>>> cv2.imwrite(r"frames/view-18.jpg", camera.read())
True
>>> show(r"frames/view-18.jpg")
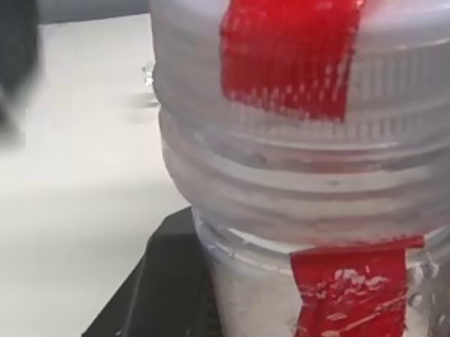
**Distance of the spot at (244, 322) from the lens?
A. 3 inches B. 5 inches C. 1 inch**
A

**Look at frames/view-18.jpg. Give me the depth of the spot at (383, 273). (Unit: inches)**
2 inches

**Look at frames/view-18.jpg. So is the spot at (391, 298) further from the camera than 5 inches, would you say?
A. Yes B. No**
B

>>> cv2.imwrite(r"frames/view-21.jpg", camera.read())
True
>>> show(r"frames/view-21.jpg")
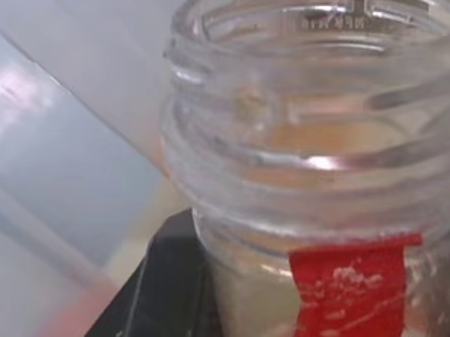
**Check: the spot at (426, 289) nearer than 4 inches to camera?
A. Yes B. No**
A

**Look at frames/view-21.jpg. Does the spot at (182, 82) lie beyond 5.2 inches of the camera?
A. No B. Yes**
A

